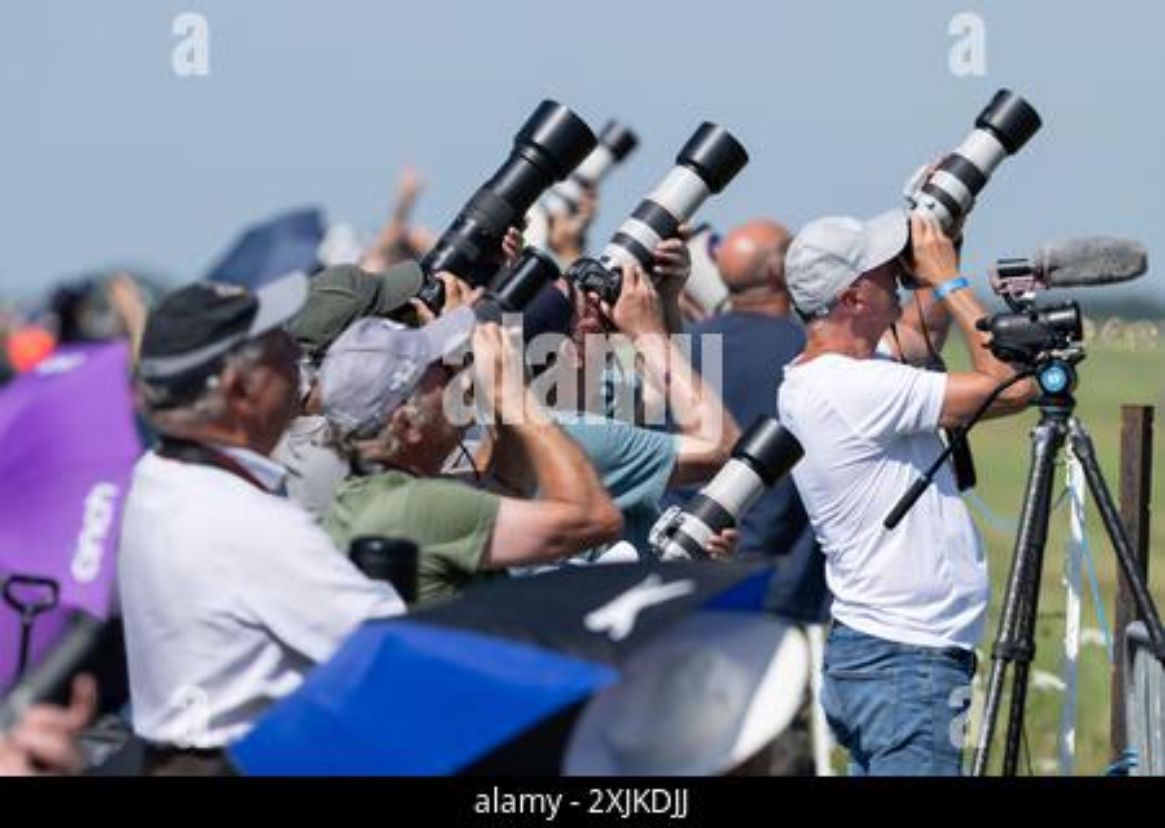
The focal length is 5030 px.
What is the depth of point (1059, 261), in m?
11.805
